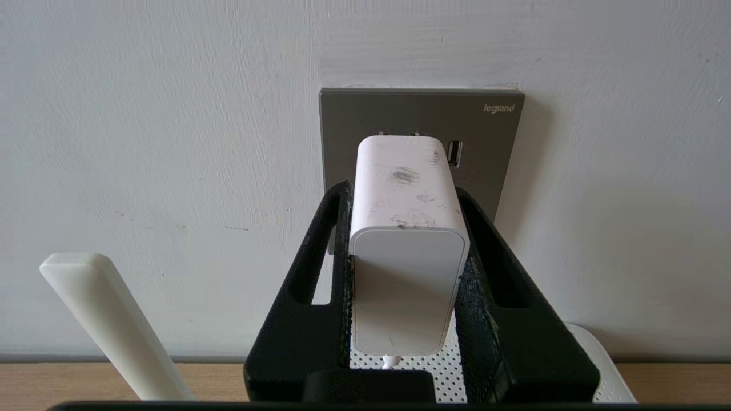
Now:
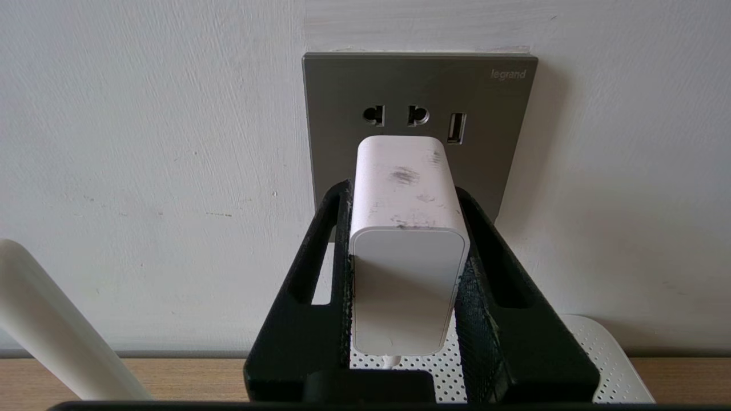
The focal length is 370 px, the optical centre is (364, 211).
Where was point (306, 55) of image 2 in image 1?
[322, 90]
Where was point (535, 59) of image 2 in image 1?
[522, 95]
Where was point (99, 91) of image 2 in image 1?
[136, 119]
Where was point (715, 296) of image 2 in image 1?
[693, 305]
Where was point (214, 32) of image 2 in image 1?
[242, 70]
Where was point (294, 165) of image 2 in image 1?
[307, 185]
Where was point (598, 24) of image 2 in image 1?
[576, 66]
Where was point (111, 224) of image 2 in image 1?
[138, 237]
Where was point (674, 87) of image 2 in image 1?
[645, 118]
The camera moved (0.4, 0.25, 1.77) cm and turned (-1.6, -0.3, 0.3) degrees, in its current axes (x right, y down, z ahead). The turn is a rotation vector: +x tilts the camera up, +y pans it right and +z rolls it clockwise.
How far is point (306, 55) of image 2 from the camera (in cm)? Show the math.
Match in image 1: (322, 90)
Lens distortion: small
Without the rotation = (322, 90) rotated by (1.6, 0.3, -0.3) degrees = (323, 79)
Parallax in y = 79 - 55 = 24 px
Pixels from centre = 79 - 211 = -132 px
Depth = (focal length * move down - pixels from centre * move ahead) / parallax = (370 * 0.25 - (-132) * 1.77) / 24 = (92.5 - (-233.64)) / 24 = 326.14 / 24 = 13.6 cm
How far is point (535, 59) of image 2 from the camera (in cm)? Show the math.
Match in image 1: (522, 95)
Lens distortion: small
Without the rotation = (522, 95) rotated by (1.6, 0.3, -0.3) degrees = (525, 82)
Parallax in y = 82 - 59 = 23 px
Pixels from centre = 82 - 211 = -129 px
Depth = (focal length * move down - pixels from centre * move ahead) / parallax = (370 * 0.25 - (-129) * 1.77) / 23 = (92.5 - (-228.33)) / 23 = 320.83 / 23 = 13.9 cm
